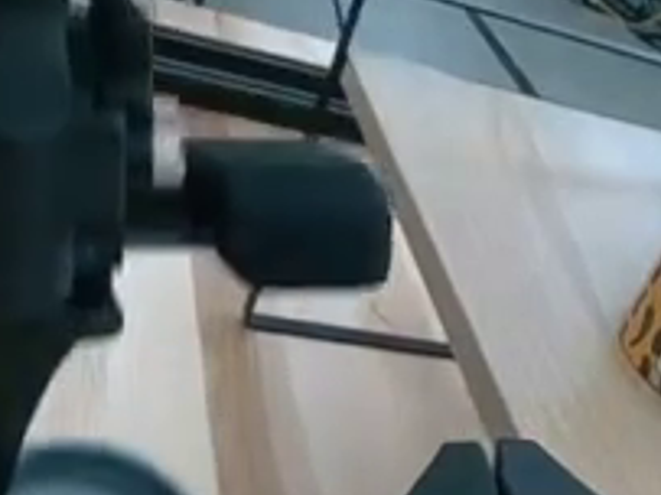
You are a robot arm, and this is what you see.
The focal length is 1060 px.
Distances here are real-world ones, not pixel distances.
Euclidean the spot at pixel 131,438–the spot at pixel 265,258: 229 millimeters
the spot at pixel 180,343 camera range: 499 millimeters
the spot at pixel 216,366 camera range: 494 millimeters
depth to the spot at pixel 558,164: 428 millimeters
